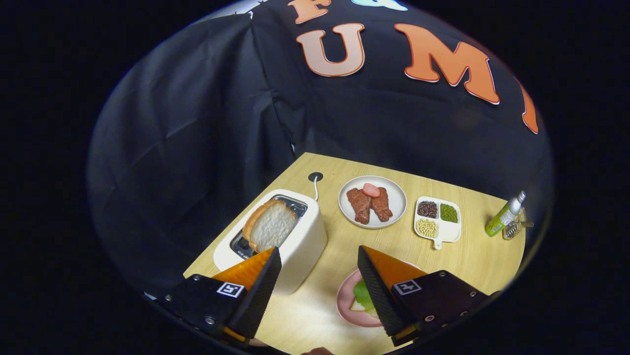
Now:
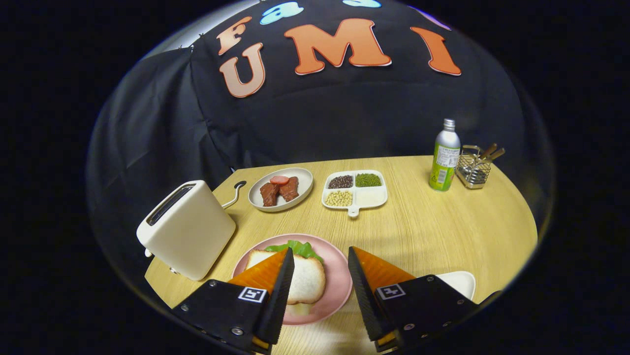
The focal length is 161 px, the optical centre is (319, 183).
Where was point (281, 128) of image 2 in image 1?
[368, 123]
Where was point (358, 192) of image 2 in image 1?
[441, 224]
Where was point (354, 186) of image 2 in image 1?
[439, 217]
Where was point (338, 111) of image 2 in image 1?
[436, 127]
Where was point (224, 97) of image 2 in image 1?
[296, 69]
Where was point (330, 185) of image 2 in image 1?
[419, 210]
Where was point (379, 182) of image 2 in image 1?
[456, 218]
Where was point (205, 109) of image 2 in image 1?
[271, 78]
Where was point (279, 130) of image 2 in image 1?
[365, 124]
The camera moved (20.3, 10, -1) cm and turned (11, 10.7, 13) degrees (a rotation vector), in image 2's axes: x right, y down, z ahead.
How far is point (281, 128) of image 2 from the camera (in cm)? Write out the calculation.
In image 1: (368, 123)
Lens distortion: too large to triangulate
Depth: about 69.1 cm
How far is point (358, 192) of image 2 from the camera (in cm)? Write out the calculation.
In image 1: (441, 224)
Lens distortion: too large to triangulate
Depth: about 38.1 cm
